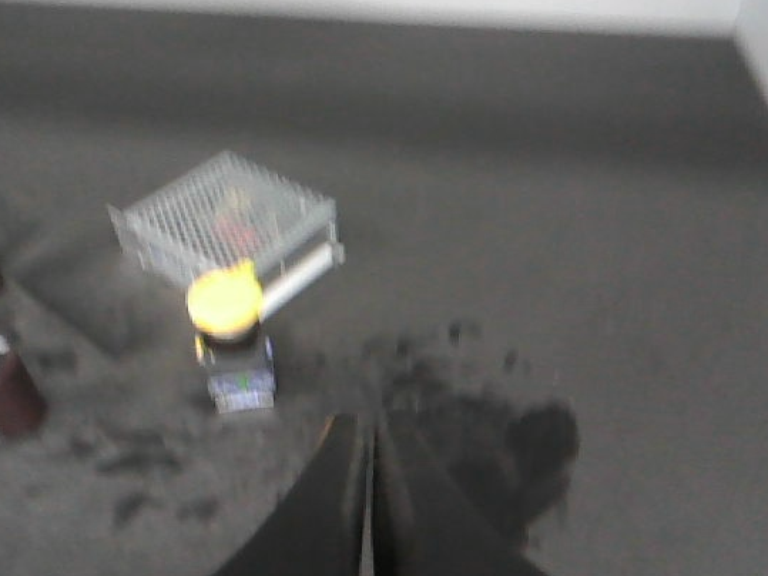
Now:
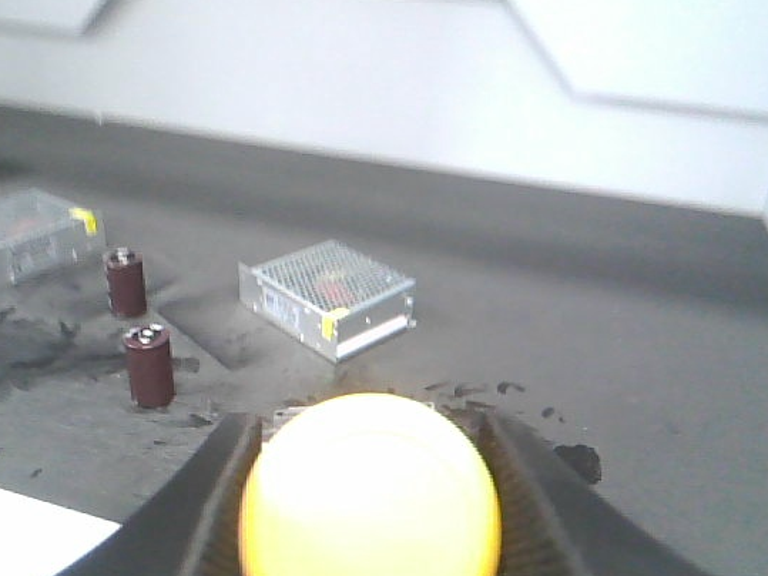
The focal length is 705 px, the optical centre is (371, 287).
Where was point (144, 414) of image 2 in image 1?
[10, 448]
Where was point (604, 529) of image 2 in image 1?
on the gripper
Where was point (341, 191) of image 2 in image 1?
[239, 63]
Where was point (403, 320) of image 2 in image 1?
[328, 255]
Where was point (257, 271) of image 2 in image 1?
[132, 216]
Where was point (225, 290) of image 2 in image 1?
[103, 235]
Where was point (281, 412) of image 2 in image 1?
[185, 418]
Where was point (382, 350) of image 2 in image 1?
[306, 298]
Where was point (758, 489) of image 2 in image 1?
[763, 434]
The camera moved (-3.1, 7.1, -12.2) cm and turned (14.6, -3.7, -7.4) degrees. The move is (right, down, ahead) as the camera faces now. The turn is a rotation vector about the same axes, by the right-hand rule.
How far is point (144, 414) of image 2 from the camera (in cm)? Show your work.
Same point in image 1: (10, 448)
Lens distortion: small
With the camera's turn undone = (10, 448) rotated by (-14.6, 3.7, 7.4) degrees = (7, 594)
Parallax in y = 594 − 414 = 180 px
Pixels from centre = 594 − 287 = 307 px
Depth = (focal length × move down − pixels from centre × move ahead) / parallax = (705 × 7.1 − 307 × (-12.2)) / 180 = (5005.5 − (-3745.4)) / 180 = 8750.9 / 180 = 48.6 cm
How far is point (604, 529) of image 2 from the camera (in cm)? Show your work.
Same point in image 1: it moves with the camera, so can't triangulate
Depth ≈ 8.2 cm
